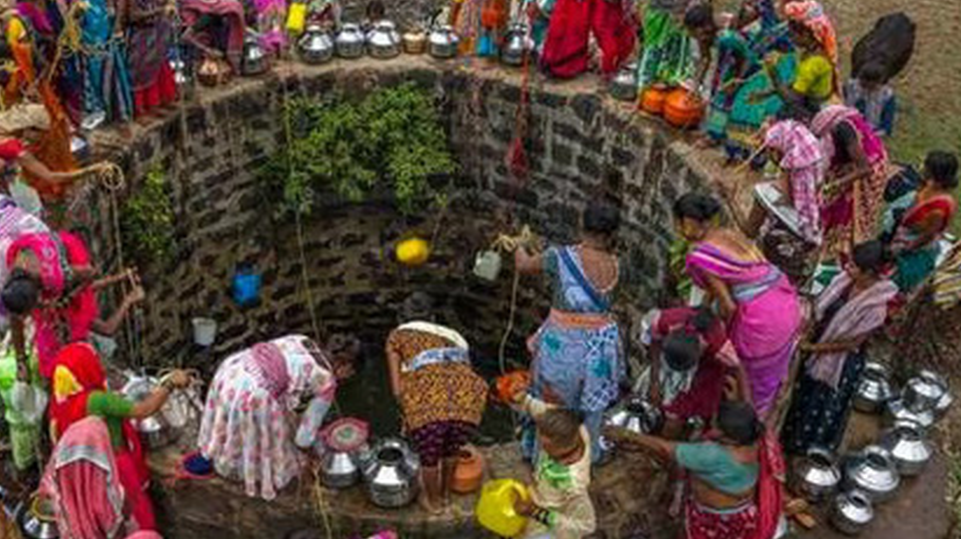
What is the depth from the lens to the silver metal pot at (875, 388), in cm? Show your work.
Edges: (873, 362), (873, 413)
Real span parallel to the image plane: about 32.9 cm
Apparent span = 413 - 362 = 51 px
Focal length: about 1040 px
Distance from the camera = focal length * real span / apparent span = 1040 * 32.9 / 51 = 670.9 cm
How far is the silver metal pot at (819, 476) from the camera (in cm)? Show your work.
Edges: (816, 449), (816, 502)
Real span parallel to the image plane: about 30.7 cm
Apparent span = 502 - 449 = 53 px
Distance from the camera = focal length * real span / apparent span = 1040 * 30.7 / 53 = 602.4 cm
